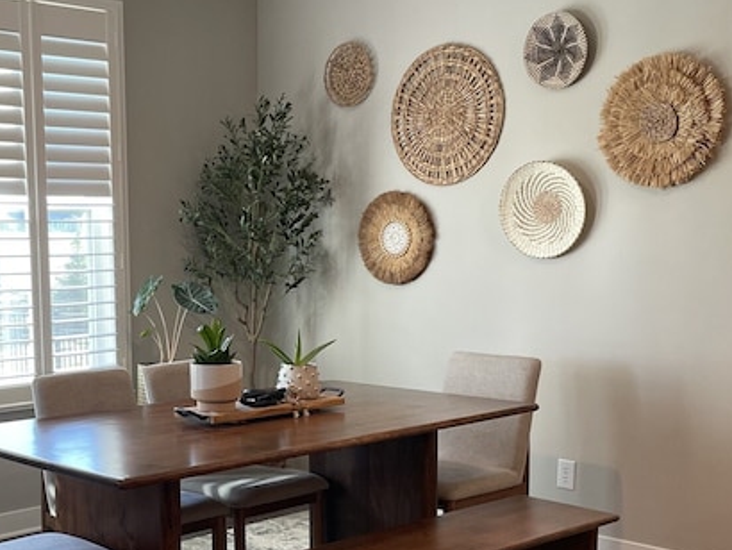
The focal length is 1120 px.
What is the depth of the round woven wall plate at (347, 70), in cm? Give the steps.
Opposite edges: (351, 40), (351, 109)
Real size ≈ 33.9 cm
Size in pixels = 109 - 40 = 69 px
Distance = focal length · real size / size in pixels = 1120 · 33.9 / 69 = 550.3 cm
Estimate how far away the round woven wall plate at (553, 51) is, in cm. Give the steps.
Opposite edges: (557, 10), (557, 90)
Real size ≈ 33.1 cm
Size in pixels = 90 - 10 = 80 px
Distance = focal length · real size / size in pixels = 1120 · 33.1 / 80 = 463.4 cm
